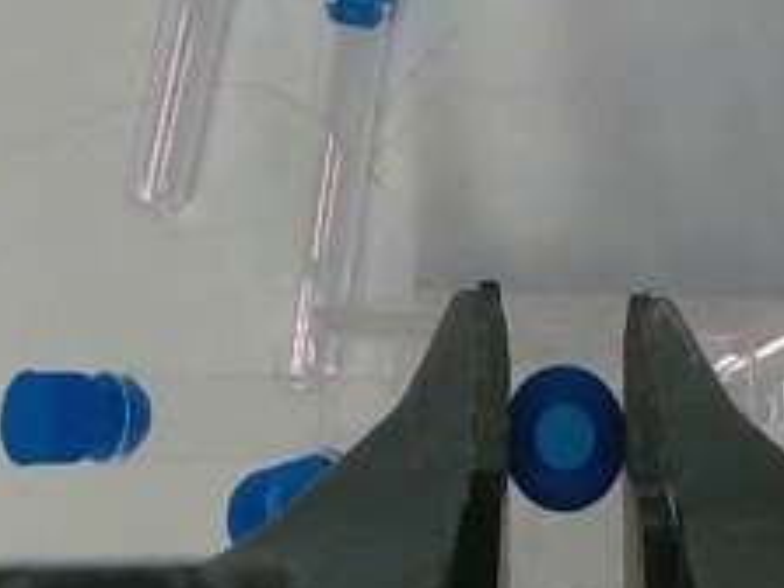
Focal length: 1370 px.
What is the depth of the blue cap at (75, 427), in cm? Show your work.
True size ≈ 1.2 cm
Opposite edges: (75, 372), (75, 460)
Size in the image = 460 − 372 = 88 px
Distance = focal length × true size / size in the image = 1370 × 1.2 / 88 = 18.7 cm
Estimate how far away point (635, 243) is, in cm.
23.8
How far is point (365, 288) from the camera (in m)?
0.258
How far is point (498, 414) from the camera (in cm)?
11.0
